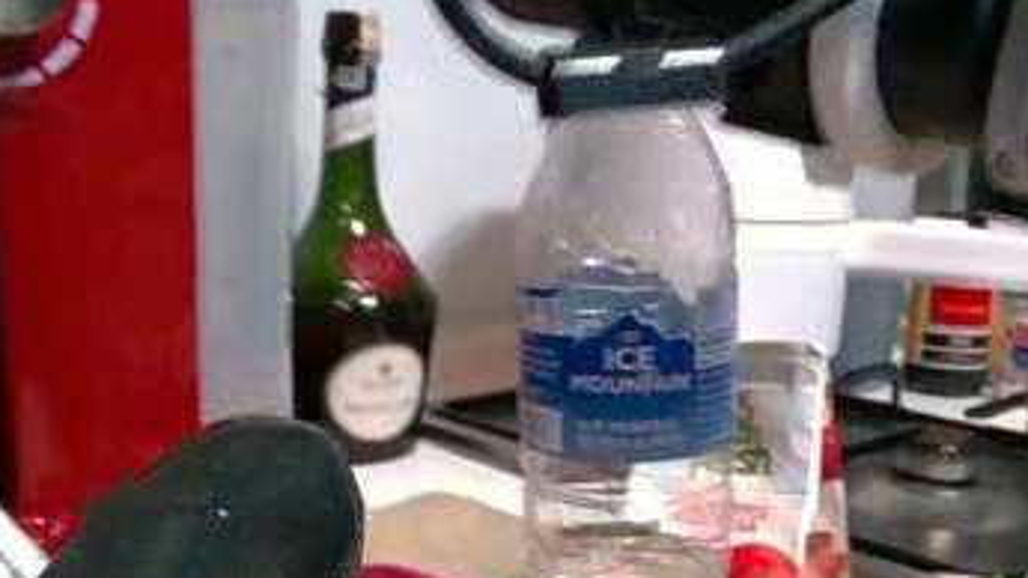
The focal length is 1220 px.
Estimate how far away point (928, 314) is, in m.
0.793
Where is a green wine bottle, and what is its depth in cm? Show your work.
Position in the image: (359, 269)
Edges: (365, 13), (365, 460)
Apparent size = 460 - 13 = 447 px
True size ~ 23.4 cm
Distance from the camera = focal length * true size / apparent size = 1220 * 23.4 / 447 = 63.9 cm
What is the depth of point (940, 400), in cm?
79.0
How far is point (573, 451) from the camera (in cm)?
31.5
